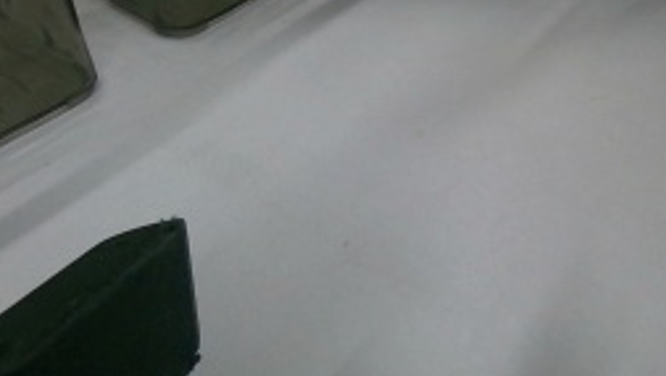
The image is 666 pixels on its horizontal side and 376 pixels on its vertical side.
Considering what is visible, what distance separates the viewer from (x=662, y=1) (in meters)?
0.258

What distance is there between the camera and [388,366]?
136 millimetres

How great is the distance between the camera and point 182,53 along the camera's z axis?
0.688 ft

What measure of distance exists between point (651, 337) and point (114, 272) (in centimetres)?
13.4

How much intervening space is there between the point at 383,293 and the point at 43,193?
0.096 metres

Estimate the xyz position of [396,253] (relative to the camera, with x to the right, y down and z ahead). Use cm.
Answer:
(1.8, 1.8, 15.8)

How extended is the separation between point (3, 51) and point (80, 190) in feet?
0.132

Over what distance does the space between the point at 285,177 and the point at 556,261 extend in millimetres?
83

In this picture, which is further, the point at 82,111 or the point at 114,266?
the point at 82,111

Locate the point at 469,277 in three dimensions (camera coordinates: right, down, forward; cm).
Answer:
(3.8, 2.5, 15.3)

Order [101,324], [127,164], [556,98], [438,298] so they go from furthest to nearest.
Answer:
[556,98], [127,164], [438,298], [101,324]

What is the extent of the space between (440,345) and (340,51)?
121mm

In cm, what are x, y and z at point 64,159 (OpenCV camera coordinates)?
(-7.5, -0.8, 17.6)

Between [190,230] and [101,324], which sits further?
[190,230]

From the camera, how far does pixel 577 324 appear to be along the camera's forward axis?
14.4cm

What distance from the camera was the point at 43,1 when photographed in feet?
0.543

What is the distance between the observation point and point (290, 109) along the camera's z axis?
0.194 m

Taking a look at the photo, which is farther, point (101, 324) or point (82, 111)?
point (82, 111)

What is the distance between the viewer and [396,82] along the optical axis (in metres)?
0.206

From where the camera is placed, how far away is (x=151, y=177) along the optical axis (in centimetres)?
17.3

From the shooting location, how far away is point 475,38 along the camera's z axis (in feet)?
0.747

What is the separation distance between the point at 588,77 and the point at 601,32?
0.036m

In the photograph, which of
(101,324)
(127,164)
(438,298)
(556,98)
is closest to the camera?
(101,324)
